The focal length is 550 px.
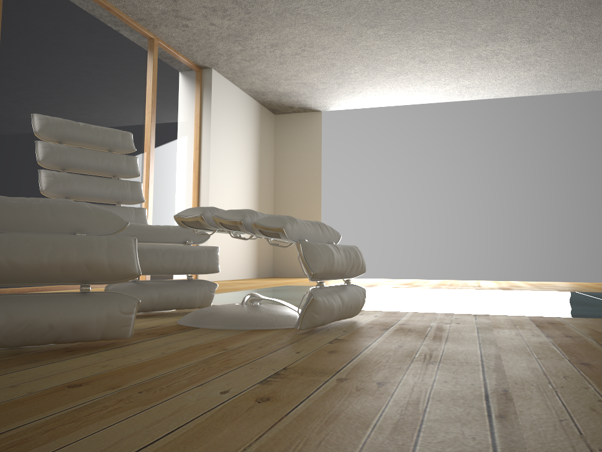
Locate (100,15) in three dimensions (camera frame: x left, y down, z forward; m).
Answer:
(1.71, -1.79, 4.65)

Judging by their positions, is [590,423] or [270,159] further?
[270,159]

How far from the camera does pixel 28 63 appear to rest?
390 centimetres

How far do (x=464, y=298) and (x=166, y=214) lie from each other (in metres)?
3.24

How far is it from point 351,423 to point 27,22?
160 inches

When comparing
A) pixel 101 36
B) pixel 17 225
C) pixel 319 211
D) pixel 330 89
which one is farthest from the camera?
pixel 319 211

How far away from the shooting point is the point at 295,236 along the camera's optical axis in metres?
1.90

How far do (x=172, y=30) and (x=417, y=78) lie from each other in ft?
9.70

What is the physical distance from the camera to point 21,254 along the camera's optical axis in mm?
1353

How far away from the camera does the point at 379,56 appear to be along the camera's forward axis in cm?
590

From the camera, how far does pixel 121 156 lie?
3.01 m

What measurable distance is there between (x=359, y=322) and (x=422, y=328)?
277mm

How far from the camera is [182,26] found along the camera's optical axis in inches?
205

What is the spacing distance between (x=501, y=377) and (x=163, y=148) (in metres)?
4.94

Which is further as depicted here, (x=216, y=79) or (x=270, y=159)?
(x=270, y=159)

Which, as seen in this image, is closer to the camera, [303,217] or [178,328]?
[178,328]

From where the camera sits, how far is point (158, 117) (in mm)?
5516

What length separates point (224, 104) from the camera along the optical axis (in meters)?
6.63

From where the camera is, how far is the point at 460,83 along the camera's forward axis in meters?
6.79

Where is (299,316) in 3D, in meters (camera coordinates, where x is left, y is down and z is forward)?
(0.00, 0.29, 1.78)

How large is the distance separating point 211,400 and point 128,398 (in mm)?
142

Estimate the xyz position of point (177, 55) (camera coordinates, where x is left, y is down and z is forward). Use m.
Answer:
(1.31, -1.83, 5.84)

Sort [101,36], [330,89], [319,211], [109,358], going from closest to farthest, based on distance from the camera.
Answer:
[109,358] < [101,36] < [330,89] < [319,211]
